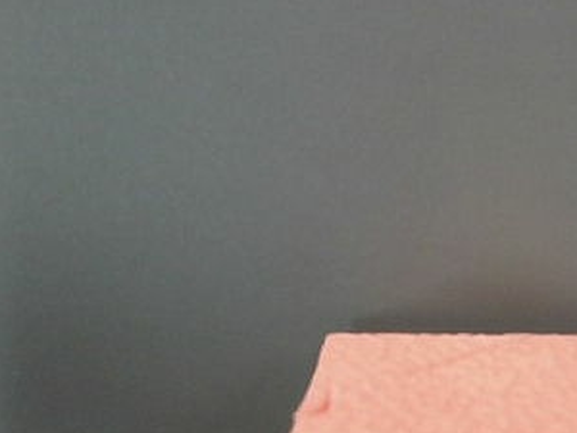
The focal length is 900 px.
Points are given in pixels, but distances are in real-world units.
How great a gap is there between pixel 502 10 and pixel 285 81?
0.131 feet

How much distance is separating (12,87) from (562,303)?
105 mm

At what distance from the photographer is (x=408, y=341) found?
0.492 feet

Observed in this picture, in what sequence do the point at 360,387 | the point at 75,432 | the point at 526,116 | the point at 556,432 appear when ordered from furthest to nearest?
the point at 75,432 > the point at 526,116 > the point at 360,387 > the point at 556,432

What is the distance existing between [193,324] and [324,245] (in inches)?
1.12

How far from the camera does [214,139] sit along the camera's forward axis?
6.47 inches

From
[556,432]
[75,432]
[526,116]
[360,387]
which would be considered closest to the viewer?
[556,432]

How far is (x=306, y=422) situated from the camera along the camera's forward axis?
11.6 centimetres

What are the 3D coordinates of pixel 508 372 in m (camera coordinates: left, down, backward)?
(-0.033, 0.023, -0.132)

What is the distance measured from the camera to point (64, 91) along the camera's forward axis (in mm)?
168

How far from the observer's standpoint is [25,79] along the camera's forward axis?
168 millimetres

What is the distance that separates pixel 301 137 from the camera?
0.531 ft

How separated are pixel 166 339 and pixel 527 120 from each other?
0.077 meters

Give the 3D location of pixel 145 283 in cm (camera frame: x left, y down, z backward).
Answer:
(2.6, 1.2, -17.0)

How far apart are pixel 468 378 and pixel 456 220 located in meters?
0.038

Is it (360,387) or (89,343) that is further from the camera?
(89,343)

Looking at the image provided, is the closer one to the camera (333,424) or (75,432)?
(333,424)

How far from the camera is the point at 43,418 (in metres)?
0.177

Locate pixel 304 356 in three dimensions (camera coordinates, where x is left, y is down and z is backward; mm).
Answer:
(-3, 26, -167)

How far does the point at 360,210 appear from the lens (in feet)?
0.532

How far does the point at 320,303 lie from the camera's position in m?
0.165

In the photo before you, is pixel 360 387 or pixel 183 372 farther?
pixel 183 372

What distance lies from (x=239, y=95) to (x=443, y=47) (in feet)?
0.121
